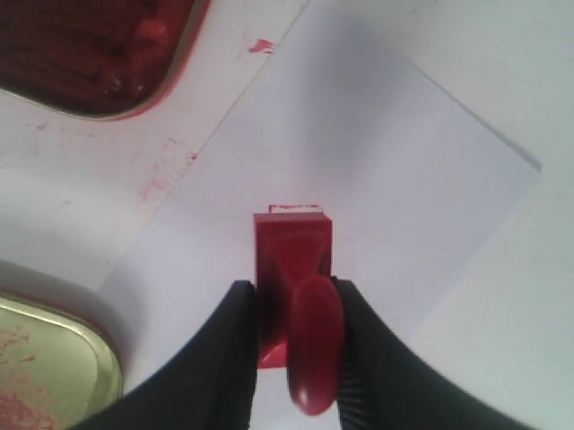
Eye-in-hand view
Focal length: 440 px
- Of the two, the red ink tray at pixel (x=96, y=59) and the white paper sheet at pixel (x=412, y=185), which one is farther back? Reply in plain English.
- The white paper sheet is the more distant one.
